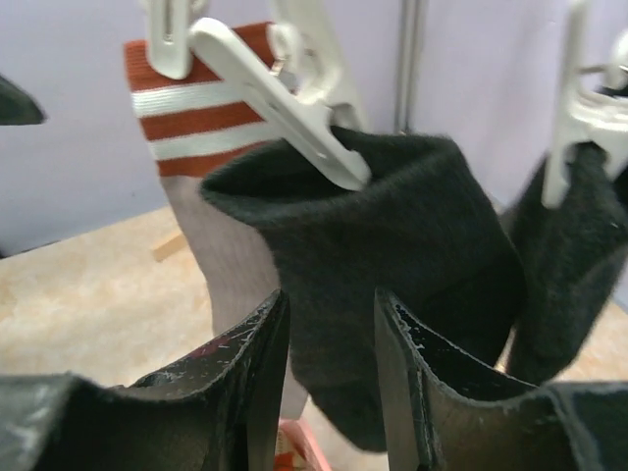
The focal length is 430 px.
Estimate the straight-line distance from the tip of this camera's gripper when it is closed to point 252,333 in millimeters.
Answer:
52

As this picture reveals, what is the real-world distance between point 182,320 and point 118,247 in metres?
0.178

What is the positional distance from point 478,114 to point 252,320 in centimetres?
64.9

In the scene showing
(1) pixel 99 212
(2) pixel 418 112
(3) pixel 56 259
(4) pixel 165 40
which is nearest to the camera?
(4) pixel 165 40

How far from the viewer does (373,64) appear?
2.453 ft

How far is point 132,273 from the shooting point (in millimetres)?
589

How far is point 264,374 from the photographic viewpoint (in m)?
0.095

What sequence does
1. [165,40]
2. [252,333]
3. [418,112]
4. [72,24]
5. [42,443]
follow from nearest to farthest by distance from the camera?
[42,443]
[252,333]
[165,40]
[72,24]
[418,112]

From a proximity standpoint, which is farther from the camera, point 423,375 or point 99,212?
point 99,212

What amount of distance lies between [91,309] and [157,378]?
0.541 metres

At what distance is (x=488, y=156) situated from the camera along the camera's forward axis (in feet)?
2.173

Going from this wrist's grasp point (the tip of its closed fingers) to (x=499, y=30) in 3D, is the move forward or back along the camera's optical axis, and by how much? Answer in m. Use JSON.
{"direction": "forward", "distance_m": 0.421}

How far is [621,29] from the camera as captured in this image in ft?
1.360

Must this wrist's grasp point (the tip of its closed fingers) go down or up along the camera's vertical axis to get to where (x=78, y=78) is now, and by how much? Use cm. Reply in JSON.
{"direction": "up", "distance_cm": 23.0}

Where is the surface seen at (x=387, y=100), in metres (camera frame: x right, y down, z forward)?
(0.142, -0.260, 0.810)

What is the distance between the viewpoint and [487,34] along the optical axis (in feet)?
1.940

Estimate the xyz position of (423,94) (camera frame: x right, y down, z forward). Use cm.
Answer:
(20.4, -26.1, 77.3)

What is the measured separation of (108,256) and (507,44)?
629 millimetres

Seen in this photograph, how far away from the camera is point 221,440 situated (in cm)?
6.2

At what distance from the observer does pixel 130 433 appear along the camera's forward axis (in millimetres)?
43

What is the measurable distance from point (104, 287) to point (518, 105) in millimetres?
617

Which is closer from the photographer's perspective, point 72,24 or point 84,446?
point 84,446

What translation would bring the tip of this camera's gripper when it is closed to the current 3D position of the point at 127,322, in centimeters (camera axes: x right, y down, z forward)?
(-23.3, 8.4, 38.2)

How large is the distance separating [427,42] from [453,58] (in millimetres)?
76

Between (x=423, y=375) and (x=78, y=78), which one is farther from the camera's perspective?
(x=78, y=78)

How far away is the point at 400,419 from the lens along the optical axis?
3.36 inches

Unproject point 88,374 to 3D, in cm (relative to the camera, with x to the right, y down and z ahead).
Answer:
(-24.8, 15.3, 48.3)
